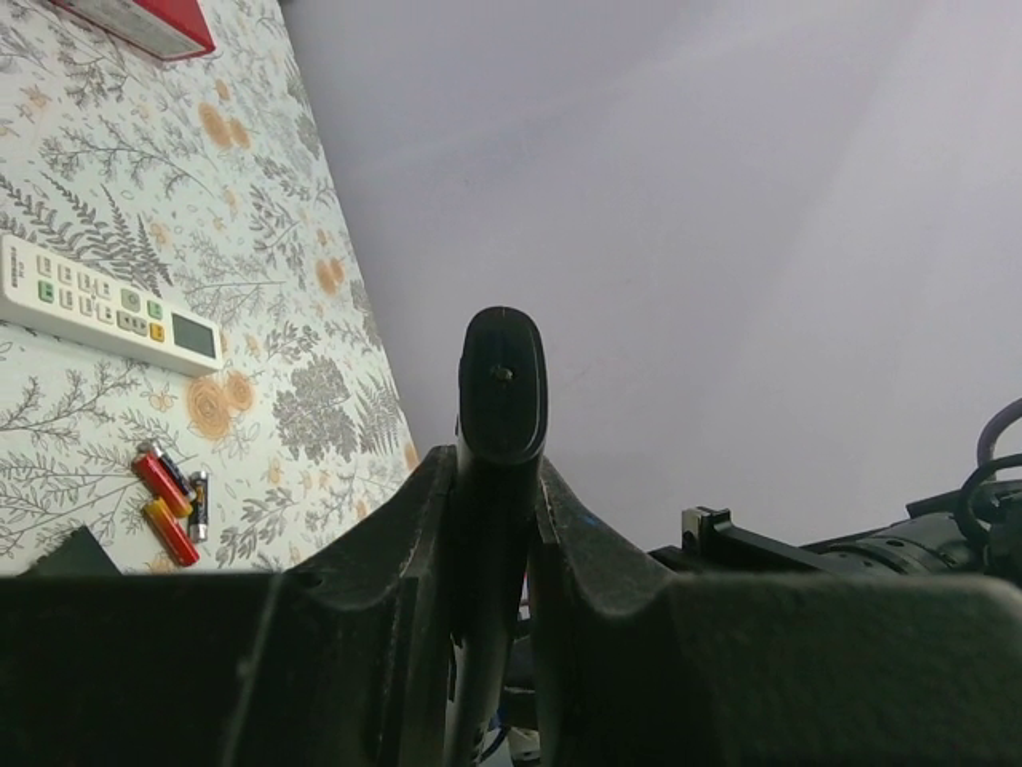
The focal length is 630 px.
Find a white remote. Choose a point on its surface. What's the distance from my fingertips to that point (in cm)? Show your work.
Where the fingertips would meet: pixel (492, 465), depth ≈ 14.9 cm
White remote: pixel (51, 294), depth ≈ 29.3 cm
Forward = object depth - fingertip depth = 29.3 - 14.9 = 14.4 cm
Right of the fingertips ≈ -21.0 cm
Down from the fingertips ≈ -6.3 cm
Distance = √(forward² + right² + down²) = √(14.4² + (-21.0)² + (-6.3)²) = 26.2 cm
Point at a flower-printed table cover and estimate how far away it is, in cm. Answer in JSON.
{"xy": [176, 176], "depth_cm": 45.5}
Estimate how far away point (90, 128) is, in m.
0.381
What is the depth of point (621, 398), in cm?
78.6
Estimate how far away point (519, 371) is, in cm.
10.4
